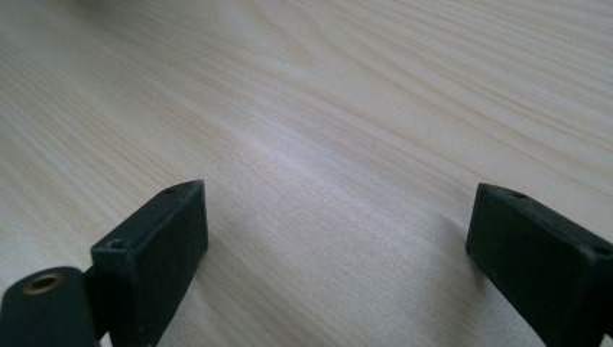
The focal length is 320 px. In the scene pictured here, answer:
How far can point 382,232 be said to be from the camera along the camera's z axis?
105 millimetres

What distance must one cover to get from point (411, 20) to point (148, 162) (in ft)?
0.46

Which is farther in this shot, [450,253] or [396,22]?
[396,22]

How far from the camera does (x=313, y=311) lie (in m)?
0.09

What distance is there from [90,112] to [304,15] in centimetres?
10.8

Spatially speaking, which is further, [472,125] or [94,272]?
[472,125]

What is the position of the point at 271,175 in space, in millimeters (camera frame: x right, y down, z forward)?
(-13, 1, 115)

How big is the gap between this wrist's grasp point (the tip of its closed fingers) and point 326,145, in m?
0.02

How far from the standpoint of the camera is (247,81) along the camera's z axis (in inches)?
5.38

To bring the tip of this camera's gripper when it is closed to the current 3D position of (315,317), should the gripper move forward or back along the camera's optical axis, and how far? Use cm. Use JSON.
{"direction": "back", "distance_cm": 2.0}

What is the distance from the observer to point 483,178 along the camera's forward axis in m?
0.12

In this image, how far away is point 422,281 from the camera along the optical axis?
0.320 ft

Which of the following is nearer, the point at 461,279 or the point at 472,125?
the point at 461,279

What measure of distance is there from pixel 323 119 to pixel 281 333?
0.08 m

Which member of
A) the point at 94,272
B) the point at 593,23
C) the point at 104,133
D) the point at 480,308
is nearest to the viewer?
the point at 94,272

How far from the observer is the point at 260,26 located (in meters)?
0.15

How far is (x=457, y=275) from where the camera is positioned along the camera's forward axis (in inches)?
3.87

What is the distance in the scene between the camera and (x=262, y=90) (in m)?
0.13

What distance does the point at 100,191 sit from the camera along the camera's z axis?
11.2 cm

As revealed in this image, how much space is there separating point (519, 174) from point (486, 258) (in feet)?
0.17

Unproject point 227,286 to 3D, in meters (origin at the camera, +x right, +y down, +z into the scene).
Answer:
(-0.024, 0.035, 0.097)

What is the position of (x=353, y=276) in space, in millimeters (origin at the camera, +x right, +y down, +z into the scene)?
(15, 32, 98)

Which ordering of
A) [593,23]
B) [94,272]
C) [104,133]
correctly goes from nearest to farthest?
[94,272] < [104,133] < [593,23]

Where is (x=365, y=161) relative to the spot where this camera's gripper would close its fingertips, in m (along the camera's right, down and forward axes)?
(0.013, -0.011, 0.006)

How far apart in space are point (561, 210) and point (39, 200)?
0.600 feet

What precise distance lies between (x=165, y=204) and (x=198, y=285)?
3.8 cm

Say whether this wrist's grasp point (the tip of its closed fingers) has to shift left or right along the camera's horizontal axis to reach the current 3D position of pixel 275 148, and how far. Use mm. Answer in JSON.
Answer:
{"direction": "left", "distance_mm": 21}
